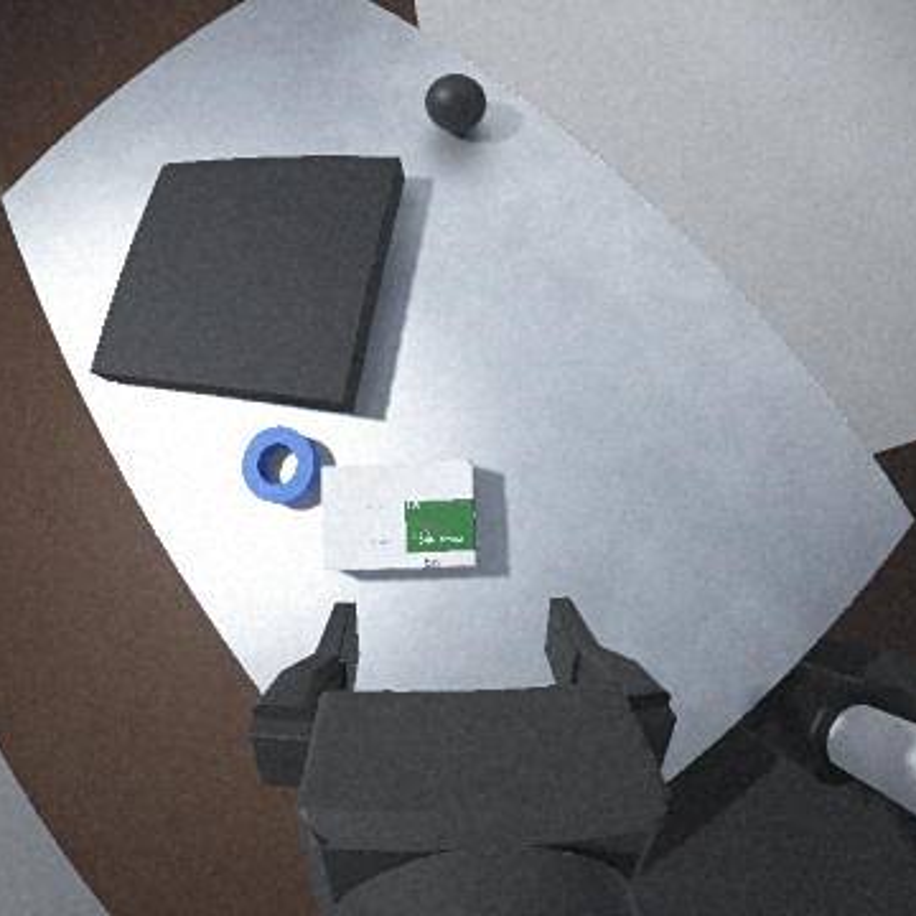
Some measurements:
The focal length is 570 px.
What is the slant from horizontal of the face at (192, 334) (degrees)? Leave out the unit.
0
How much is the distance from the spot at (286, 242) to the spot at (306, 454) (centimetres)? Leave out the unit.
17.7
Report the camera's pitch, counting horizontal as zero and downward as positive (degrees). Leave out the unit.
80
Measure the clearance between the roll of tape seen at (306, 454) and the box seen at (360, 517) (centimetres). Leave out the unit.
0.9
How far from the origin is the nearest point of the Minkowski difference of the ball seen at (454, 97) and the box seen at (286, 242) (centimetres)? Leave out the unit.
5.6
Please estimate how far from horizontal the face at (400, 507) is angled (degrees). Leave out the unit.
0
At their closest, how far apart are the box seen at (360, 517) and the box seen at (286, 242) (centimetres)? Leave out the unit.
4.5
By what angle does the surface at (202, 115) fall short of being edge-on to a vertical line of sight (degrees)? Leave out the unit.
90
